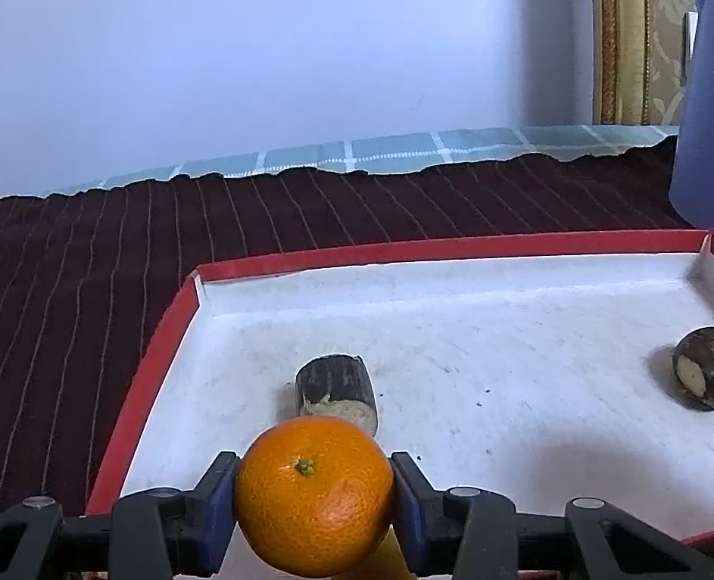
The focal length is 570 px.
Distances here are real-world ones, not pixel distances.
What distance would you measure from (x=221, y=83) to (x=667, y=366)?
728 mm

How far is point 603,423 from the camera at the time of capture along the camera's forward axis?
232mm

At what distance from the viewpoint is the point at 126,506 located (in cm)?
9.0

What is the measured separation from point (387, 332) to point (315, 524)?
0.19 metres

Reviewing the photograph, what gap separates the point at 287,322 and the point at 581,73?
611 millimetres

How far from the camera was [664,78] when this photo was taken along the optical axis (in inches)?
24.99

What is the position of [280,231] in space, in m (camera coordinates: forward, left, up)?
(0.413, 0.056, 0.043)

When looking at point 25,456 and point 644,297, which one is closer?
point 25,456

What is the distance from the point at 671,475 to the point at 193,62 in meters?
0.80

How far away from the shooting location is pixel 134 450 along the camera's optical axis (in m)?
0.21

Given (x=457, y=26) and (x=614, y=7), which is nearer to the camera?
(x=614, y=7)

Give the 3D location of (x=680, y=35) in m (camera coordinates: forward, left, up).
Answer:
(0.598, -0.424, 0.336)

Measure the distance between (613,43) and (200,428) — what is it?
0.65 meters

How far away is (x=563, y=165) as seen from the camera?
47.4 cm

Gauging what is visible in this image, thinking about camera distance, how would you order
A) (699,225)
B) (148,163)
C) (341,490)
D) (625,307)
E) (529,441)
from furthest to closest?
(148,163) → (699,225) → (625,307) → (529,441) → (341,490)

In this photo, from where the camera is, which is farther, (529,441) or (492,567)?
(529,441)

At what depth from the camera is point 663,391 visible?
0.24 metres

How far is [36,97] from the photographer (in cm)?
79.7

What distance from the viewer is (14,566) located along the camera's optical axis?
63 millimetres

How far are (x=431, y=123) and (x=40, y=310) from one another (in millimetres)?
620

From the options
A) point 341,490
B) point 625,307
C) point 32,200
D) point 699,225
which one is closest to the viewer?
point 341,490

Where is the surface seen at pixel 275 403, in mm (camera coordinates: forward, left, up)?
(261, 38, -53)

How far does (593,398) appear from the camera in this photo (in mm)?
245
